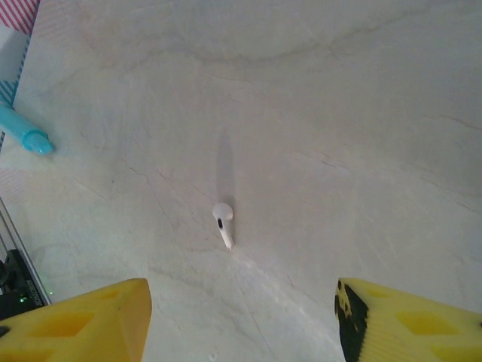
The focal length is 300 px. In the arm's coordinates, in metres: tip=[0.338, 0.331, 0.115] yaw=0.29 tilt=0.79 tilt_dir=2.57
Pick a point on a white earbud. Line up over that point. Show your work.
White earbud: at (223, 215)
Going straight down, the gripper lands at: (333, 255)
Gap right in the image ~ -0.075 m
Gap up in the image ~ 0.025 m
Image right, in the arm's axes = (cos(yaw), sin(yaw)) = (cos(0.29), sin(0.29)) = (0.958, 0.286)
Image up, in the arm's axes = (-sin(yaw), cos(yaw)) = (-0.286, 0.958)
Move = gap right * image right + gap up * image up = -0.075 * (0.958, 0.286) + 0.025 * (-0.286, 0.958) = (-0.079, 0.003) m
New position = tip + move = (0.338, 0.331) + (-0.079, 0.003) = (0.259, 0.334) m
Distance to move = sqrt((-0.079)**2 + 0.003**2) = 0.079 m
Lined up before the move (within 0.02 m)? 0.079 >= 0.02, so no
